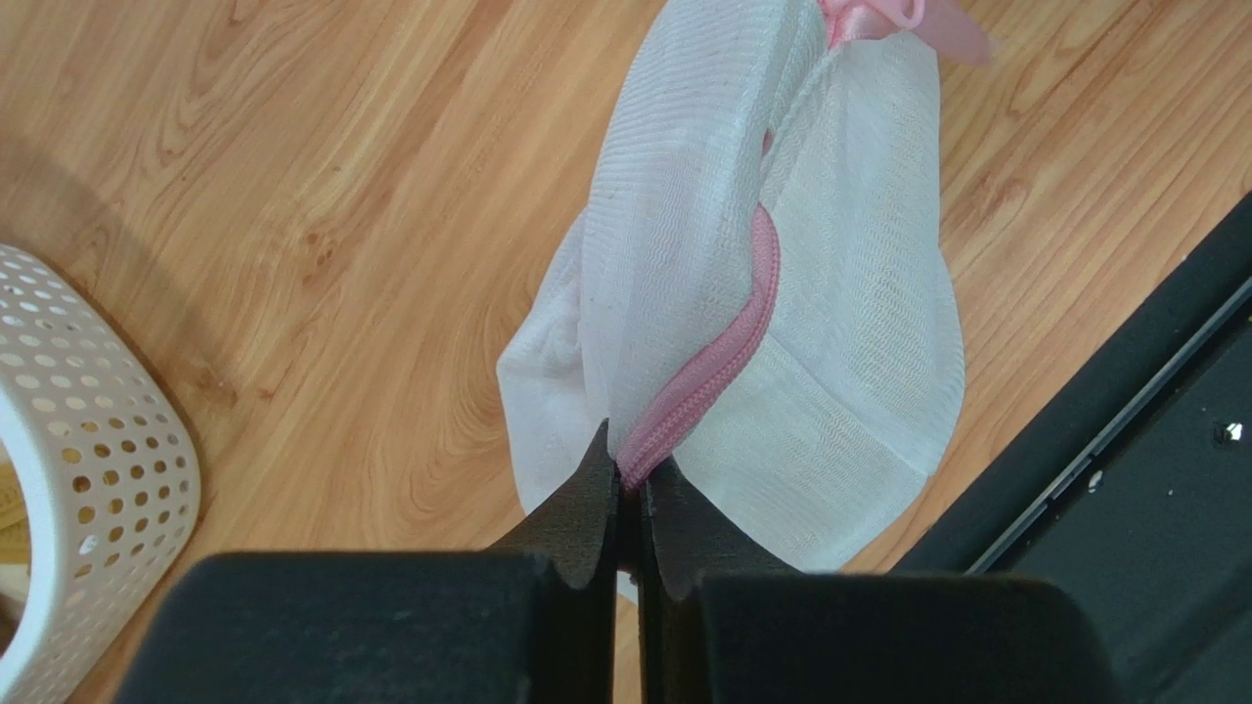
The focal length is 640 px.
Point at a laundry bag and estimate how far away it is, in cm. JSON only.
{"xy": [740, 326], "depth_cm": 10.1}
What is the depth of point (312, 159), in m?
0.287
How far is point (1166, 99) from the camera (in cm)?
20.9
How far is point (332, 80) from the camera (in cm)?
28.3
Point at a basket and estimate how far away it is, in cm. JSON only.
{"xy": [93, 433], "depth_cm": 25.5}
